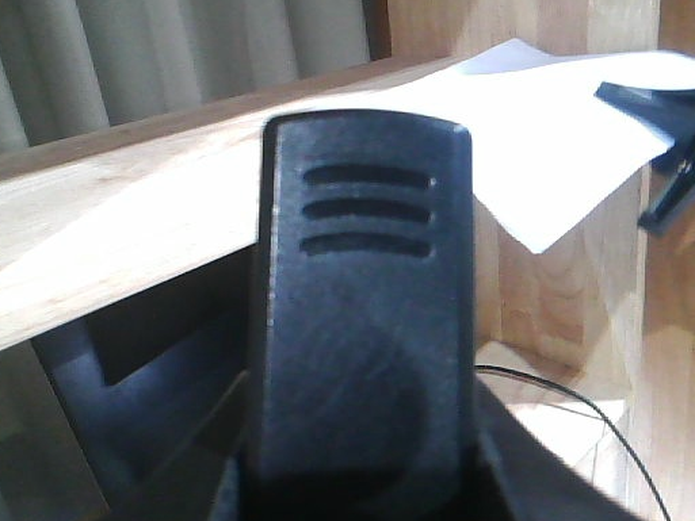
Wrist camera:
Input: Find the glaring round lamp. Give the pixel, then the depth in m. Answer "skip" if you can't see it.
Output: skip
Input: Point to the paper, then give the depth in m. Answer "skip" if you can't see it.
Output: (546, 127), 0.426 m
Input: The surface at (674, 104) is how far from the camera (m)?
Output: 0.420 m
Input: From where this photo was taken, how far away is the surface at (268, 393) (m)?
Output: 0.088 m
